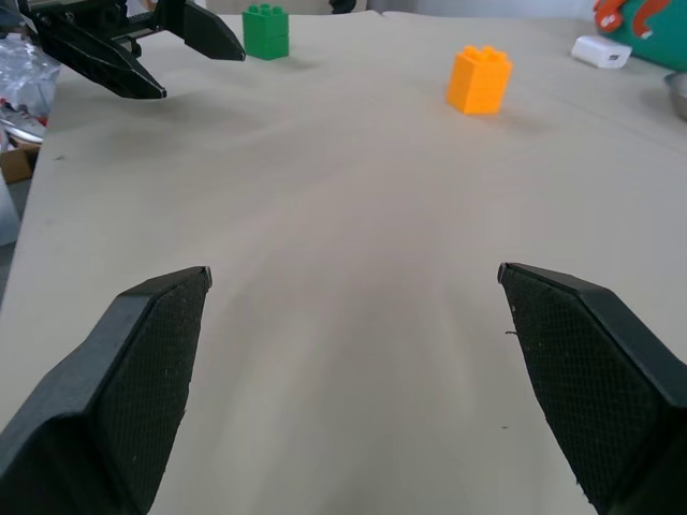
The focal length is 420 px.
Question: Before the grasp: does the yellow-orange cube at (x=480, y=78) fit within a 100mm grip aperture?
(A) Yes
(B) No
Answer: A

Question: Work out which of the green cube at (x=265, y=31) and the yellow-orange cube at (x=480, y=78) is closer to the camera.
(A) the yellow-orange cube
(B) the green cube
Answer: A

